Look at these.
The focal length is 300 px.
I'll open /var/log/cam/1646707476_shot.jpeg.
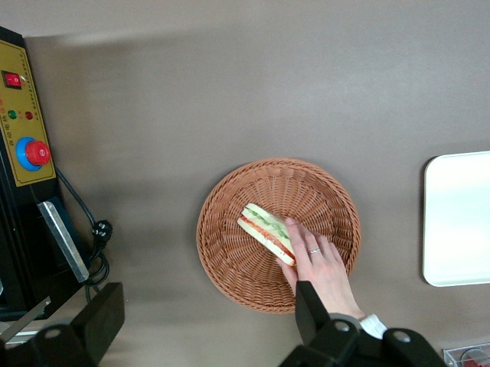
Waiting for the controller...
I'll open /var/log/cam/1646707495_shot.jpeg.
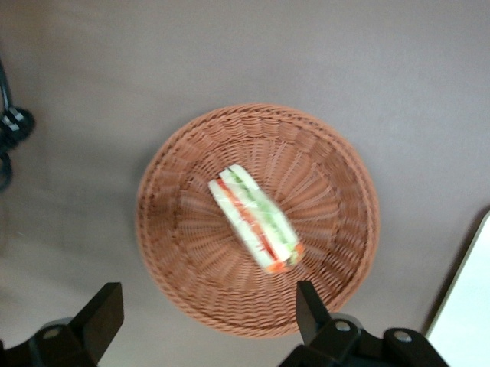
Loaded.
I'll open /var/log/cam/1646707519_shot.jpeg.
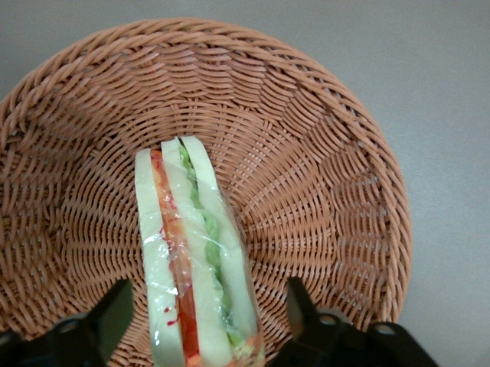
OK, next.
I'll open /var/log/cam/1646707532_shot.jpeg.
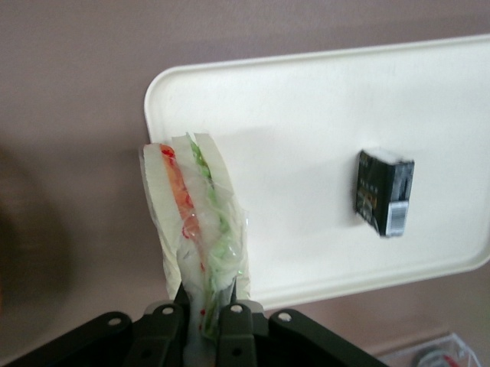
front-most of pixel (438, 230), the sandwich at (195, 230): the sandwich at (195, 230)
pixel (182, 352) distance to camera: 116 millimetres
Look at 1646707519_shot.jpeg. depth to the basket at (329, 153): 209 millimetres
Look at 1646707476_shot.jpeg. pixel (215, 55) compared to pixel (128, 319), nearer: pixel (215, 55)
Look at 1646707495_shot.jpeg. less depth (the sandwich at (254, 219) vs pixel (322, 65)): the sandwich at (254, 219)
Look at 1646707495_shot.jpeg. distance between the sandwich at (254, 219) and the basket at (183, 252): 151 millimetres
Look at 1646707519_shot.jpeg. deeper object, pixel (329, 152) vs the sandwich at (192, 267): pixel (329, 152)
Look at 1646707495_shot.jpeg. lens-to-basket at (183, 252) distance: 412 millimetres
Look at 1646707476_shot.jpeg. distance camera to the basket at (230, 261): 586 millimetres
